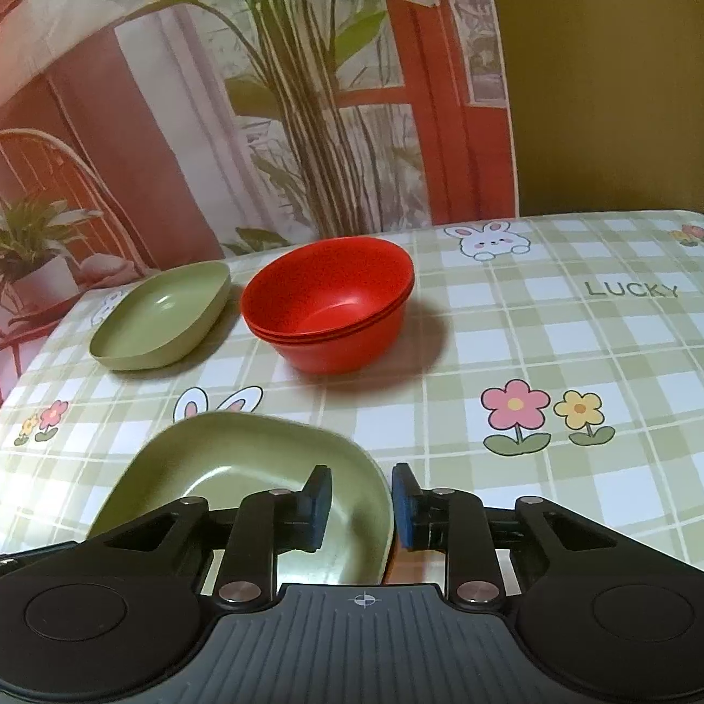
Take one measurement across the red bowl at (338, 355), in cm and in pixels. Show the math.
Actual size: about 7.9 cm
Opposite edges: (288, 361), (399, 330)
Size in the image = sqrt((399 - 288)^2 + (361 - 330)^2) = 115 px
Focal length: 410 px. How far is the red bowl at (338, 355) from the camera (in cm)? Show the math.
Depth = focal length * actual size / size in the image = 410 * 7.9 / 115 = 28.2 cm
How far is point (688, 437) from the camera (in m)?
0.193
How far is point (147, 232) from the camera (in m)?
0.523
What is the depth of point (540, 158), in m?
0.442
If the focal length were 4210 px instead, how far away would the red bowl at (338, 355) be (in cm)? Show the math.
Depth = focal length * actual size / size in the image = 4210 * 7.9 / 115 = 289.2 cm
